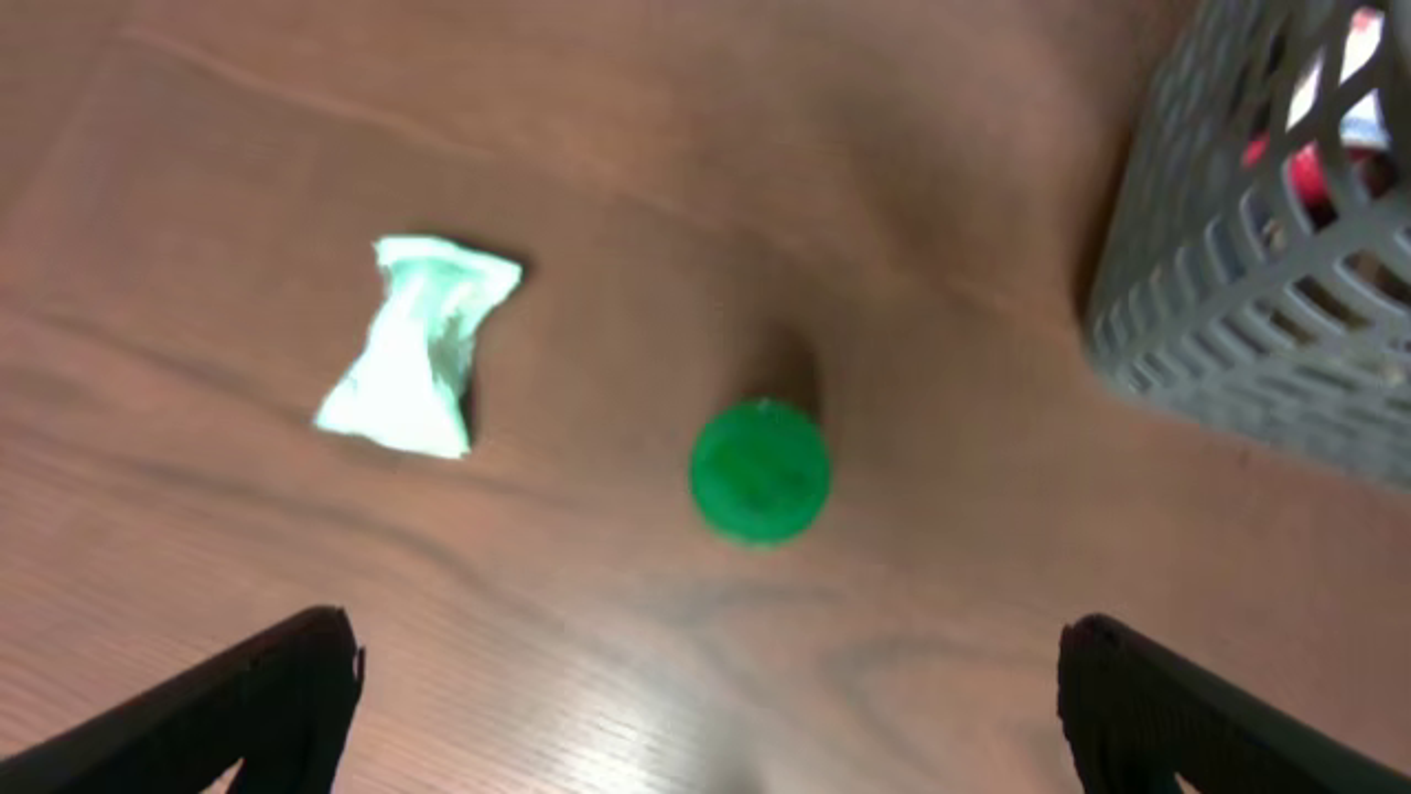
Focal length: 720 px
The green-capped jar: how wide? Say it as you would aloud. Sixty-three millimetres.
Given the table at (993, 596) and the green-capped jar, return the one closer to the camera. The green-capped jar.
